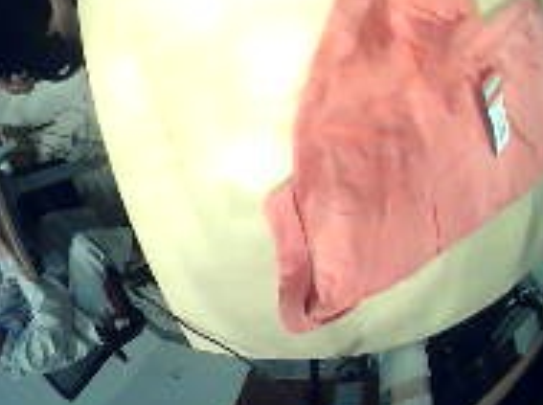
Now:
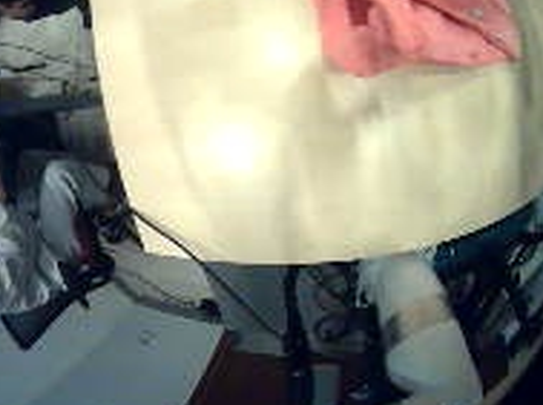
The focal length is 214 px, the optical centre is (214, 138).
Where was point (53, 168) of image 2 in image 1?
[79, 242]
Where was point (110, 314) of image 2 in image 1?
[143, 355]
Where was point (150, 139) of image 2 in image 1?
[194, 286]
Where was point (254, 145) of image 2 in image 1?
hidden
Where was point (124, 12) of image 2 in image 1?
[149, 171]
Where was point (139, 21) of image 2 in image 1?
[168, 187]
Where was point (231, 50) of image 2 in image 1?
[272, 237]
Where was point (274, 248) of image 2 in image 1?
[304, 353]
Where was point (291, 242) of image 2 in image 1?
[317, 350]
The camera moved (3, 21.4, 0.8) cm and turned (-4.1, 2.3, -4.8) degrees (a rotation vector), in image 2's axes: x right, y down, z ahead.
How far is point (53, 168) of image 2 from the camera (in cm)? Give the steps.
Match in image 1: (79, 242)
Lens distortion: too large to triangulate
Estimated depth ≈ 77.3 cm
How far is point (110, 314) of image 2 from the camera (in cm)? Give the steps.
Match in image 1: (143, 355)
Lens distortion: too large to triangulate
Estimated depth ≈ 135.4 cm
